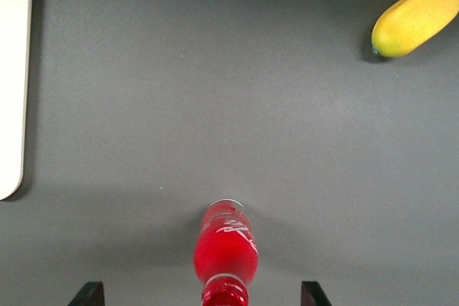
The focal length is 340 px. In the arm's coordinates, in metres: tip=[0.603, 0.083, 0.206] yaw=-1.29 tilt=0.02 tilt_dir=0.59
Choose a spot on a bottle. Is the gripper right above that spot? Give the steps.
Bottle: pixel (226, 254)
Spot straight below the gripper: (208, 231)
Gap right in the image ≈ 0.014 m
Gap up in the image ≈ -0.008 m
Image right, in the arm's axes = (cos(yaw), sin(yaw)) = (cos(-1.29), sin(-1.29)) = (0.277, -0.961)
Image up, in the arm's axes = (-sin(yaw), cos(yaw)) = (0.961, 0.277)
Move = gap right × image right + gap up × image up = 0.014 × (0.277, -0.961) + (-0.008) × (0.961, 0.277) = (-0.004, -0.016) m
Target = tip + move = (0.603, 0.083) + (-0.004, -0.016) = (0.599, 0.067) m
Distance to move = √((-0.004)² + (-0.016)²) = 0.016 m
Lined up (within 0.02 m)? 0.016 < 0.02, so yes
